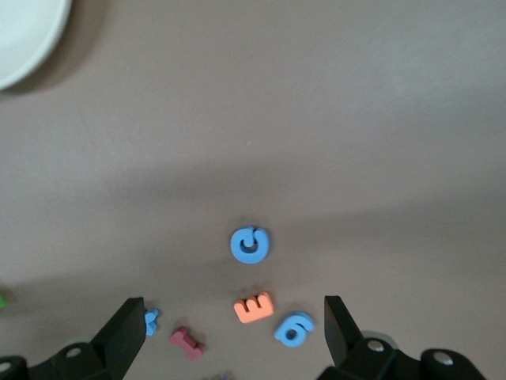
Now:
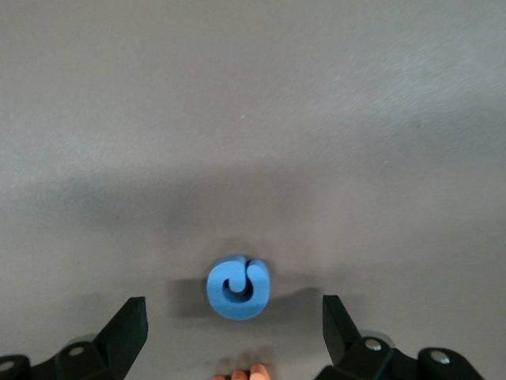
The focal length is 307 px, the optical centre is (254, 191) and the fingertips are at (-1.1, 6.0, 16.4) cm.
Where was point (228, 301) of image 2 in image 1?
[243, 252]
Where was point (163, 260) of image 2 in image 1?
[196, 228]
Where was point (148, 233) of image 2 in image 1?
[183, 210]
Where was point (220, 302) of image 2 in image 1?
[238, 252]
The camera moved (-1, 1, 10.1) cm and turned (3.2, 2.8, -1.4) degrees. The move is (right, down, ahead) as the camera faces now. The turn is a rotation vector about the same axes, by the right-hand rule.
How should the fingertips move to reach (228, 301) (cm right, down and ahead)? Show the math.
Same point in image 1: (243, 252)
Lens distortion: small
Without the rotation = (243, 252) rotated by (-3.2, -2.8, 1.4) degrees = (226, 270)
Disparity in y = 270 - 301 = -31 px
Pixels from centre = 270 - 191 = 79 px
Depth = (focal length · move down - pixels from centre · move ahead) / disparity = (307 · 1 - 79 · 10.1) / (-31) = (307 - 797.9) / (-31) = -490.9 / (-31) = 15.8 cm
Right of the camera = (x - centre x) · depth / focal length = (228 - 254) · 15.8 / 307 = -1.3 cm
Down from the camera = (y - centre y) · depth / focal length = (301 - 191) · 15.8 / 307 = 5.7 cm
From the fingertips = (right, down, depth) - fingertips = (-1.3, 5.7, 15.8) - (-1.1, 6.0, 16.4) = (-0.2, -0.3, -0.6) cm
If I closed now, would that point be between the fingertips? yes
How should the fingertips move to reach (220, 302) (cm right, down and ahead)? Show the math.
Same point in image 1: (238, 252)
Lens distortion: small
Without the rotation = (238, 252) rotated by (-3.2, -2.8, 1.4) degrees = (221, 270)
Disparity in y = 270 - 302 = -32 px
Pixels from centre = 270 - 191 = 79 px
Depth = (focal length · move down - pixels from centre · move ahead) / disparity = (307 · 1 - 79 · 10.1) / (-32) = (307 - 797.9) / (-32) = -490.9 / (-32) = 15.3 cm
Right of the camera = (x - centre x) · depth / focal length = (220 - 254) · 15.3 / 307 = -1.7 cm
Down from the camera = (y - centre y) · depth / focal length = (302 - 191) · 15.3 / 307 = 5.5 cm
From the fingertips = (right, down, depth) - fingertips = (-1.7, 5.5, 15.3) - (-1.1, 6.0, 16.4) = (-0.6, -0.5, -1.1) cm
If I closed now, would that point be between the fingertips? yes
